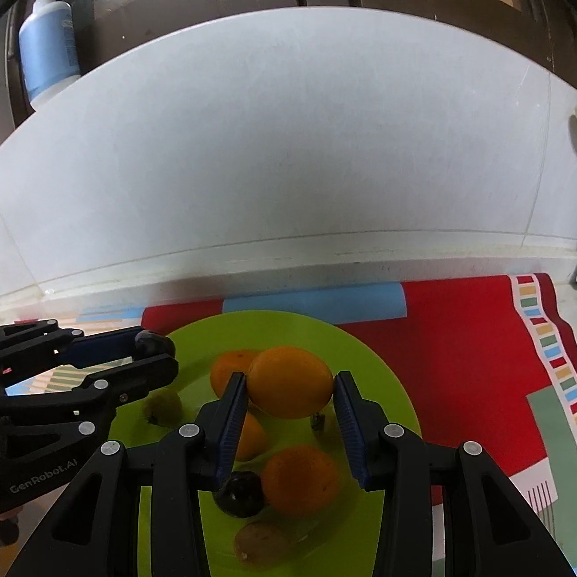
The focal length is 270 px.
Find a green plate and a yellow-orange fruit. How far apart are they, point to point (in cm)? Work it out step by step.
Green plate: at (352, 535), depth ~ 10.1 cm
Yellow-orange fruit: at (290, 383), depth ~ 10.5 cm
Offset across the image ~ 9.3 cm
Depth offset = 10.5 - 10.1 = 0.4 cm
Distance = sqrt(offset across the image**2 + depth offset**2) = sqrt(9.3**2 + 0.4**2) = 9.3 cm
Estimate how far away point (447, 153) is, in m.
0.162
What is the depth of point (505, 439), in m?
0.129
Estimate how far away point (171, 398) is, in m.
0.162
